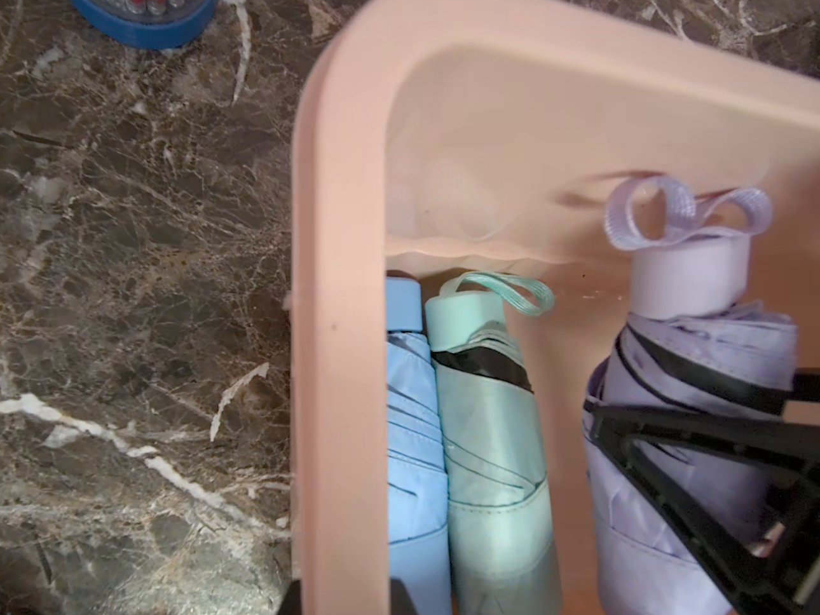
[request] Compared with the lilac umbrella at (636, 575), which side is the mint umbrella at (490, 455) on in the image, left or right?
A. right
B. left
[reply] B
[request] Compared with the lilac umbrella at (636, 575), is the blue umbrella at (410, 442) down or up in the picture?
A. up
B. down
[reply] A
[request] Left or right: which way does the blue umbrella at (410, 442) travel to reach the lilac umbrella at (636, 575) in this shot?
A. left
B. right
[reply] B
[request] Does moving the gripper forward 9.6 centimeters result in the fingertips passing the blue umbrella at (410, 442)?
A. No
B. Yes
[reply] B
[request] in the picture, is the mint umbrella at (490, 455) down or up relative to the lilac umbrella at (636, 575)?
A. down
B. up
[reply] B
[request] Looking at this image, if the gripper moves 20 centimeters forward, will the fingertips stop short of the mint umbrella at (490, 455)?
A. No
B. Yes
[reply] A
